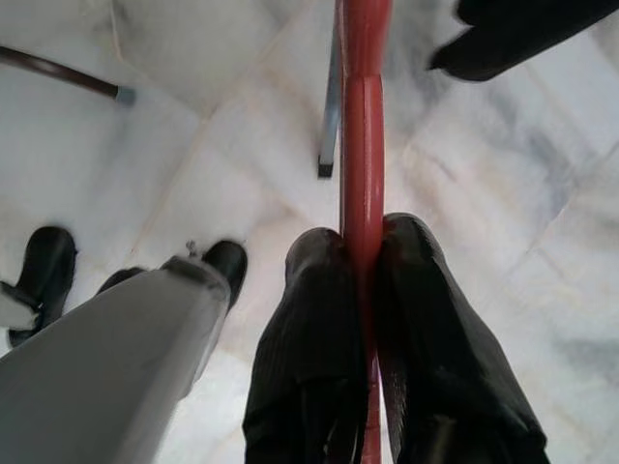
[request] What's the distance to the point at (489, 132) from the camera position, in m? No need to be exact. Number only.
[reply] 0.63
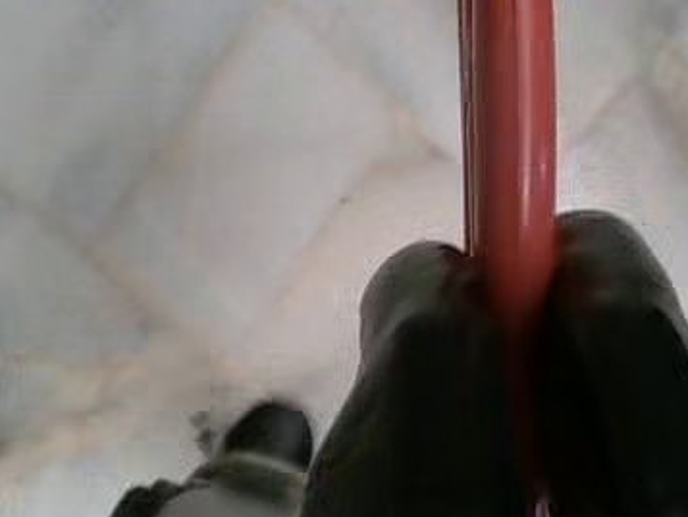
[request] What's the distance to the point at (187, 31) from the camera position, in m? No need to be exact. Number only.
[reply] 0.62
